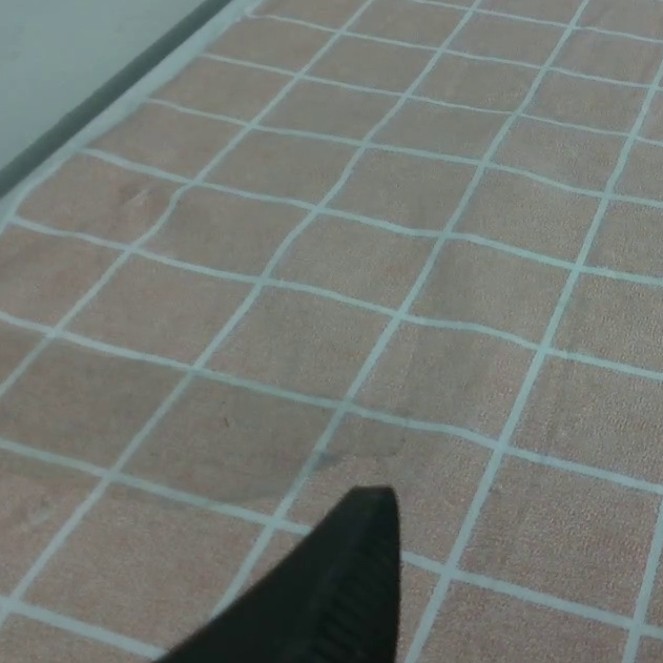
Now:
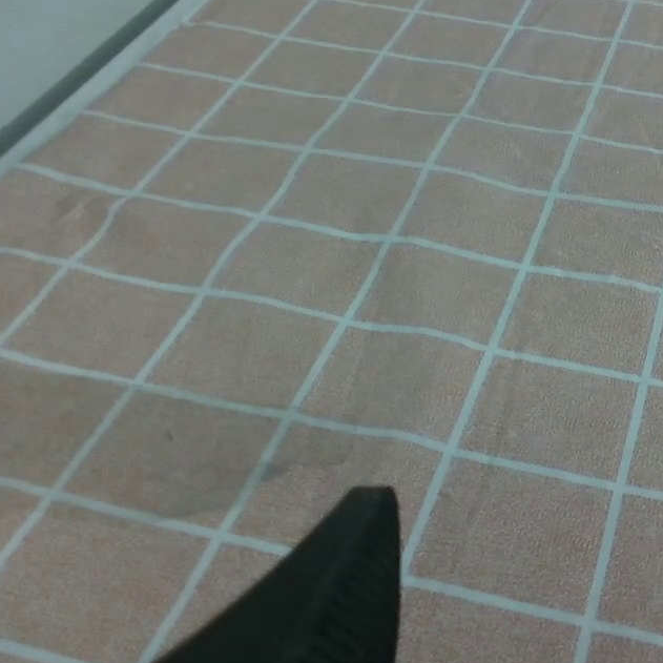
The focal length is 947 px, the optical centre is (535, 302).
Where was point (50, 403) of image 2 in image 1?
[111, 386]
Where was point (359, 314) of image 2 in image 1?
[413, 309]
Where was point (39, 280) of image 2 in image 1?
[102, 264]
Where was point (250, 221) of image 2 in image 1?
[308, 213]
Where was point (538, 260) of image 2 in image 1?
[591, 260]
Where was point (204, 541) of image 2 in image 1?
[258, 527]
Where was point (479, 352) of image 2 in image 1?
[531, 351]
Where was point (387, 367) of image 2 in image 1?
[439, 362]
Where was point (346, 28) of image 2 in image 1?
[404, 25]
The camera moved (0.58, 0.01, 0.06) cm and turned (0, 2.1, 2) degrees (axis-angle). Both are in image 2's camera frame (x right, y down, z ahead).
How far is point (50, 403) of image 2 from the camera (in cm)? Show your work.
Same point in image 1: (111, 386)
Lens distortion: small
Without the rotation = (111, 386) rotated by (0, -2.1, -2) degrees = (72, 403)
Shift in x = 72 − 50 = 22 px
Pixels from centre = 72 − 535 = -463 px
Depth = (focal length × move right − pixels from centre × move ahead) ÷ shift = (947 × 0.58 − (-463) × 0.06) ÷ 22 = (549.26 − (-27.78)) ÷ 22 = 577.04 ÷ 22 = 26.2 cm
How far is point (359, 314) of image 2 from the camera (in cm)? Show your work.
Same point in image 1: (413, 309)
Lens distortion: small
Without the rotation = (413, 309) rotated by (0, -2.1, -2) degrees = (378, 314)
Shift in x = 378 − 359 = 19 px
Pixels from centre = 378 − 535 = -157 px
Depth = (focal length × move right − pixels from centre × move ahead) ÷ shift = (947 × 0.58 − (-157) × 0.06) ÷ 19 = (549.26 − (-9.42)) ÷ 19 = 558.68 ÷ 19 = 29.4 cm
